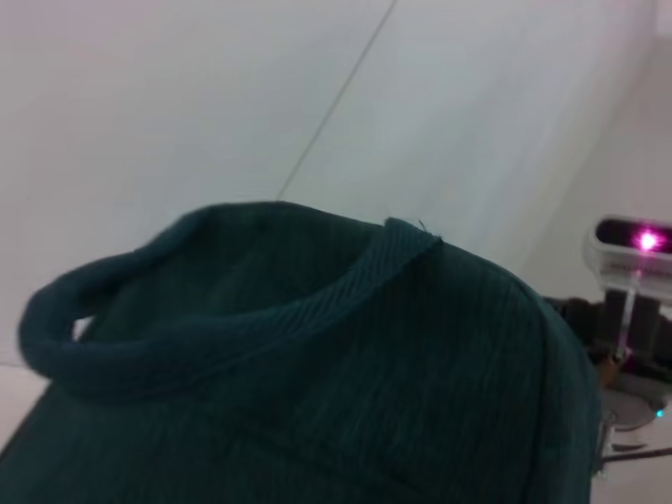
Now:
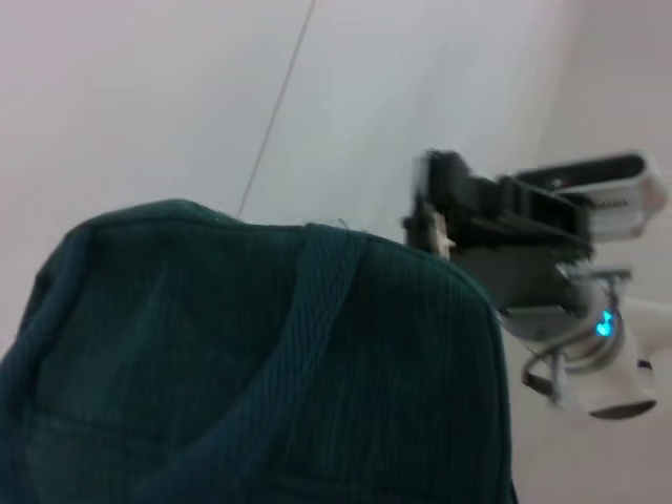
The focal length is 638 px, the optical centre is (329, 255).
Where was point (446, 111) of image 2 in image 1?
[486, 138]
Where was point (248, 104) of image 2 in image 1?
[303, 96]
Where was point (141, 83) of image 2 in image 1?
[208, 56]
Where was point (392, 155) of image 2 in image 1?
[426, 171]
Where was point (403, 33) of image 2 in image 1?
[463, 53]
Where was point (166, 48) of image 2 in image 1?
[239, 27]
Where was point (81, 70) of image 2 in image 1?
[155, 33]
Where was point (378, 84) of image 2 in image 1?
[428, 99]
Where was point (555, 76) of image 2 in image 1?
[595, 122]
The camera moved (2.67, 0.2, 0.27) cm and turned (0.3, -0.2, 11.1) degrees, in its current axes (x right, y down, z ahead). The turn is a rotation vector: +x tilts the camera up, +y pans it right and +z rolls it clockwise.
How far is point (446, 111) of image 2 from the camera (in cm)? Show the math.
Match in image 1: (486, 138)
Lens distortion: small
Corrected for the turn = (486, 138) rotated by (-0.3, 0.2, -11.1) degrees = (463, 113)
Parallax in x = 463 - 446 = 17 px
Pixels from centre = 463 - 329 = 134 px
Depth = (focal length * move right - pixels from centre * move ahead) / parallax = (638 * 2.67 - 134 * 0.27) / 17 = (1703.46 - 36.18) / 17 = 1667.28 / 17 = 98.1 cm
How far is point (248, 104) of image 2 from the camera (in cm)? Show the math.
Match in image 1: (303, 96)
Lens distortion: small
Corrected for the turn = (303, 96) rotated by (-0.3, 0.2, -11.1) degrees = (275, 107)
Parallax in x = 275 - 248 = 27 px
Pixels from centre = 275 - 329 = -54 px
Depth = (focal length * move right - pixels from centre * move ahead) / parallax = (638 * 2.67 - (-54) * 0.27) / 27 = (1703.46 - (-14.58)) / 27 = 1718.04 / 27 = 63.6 cm
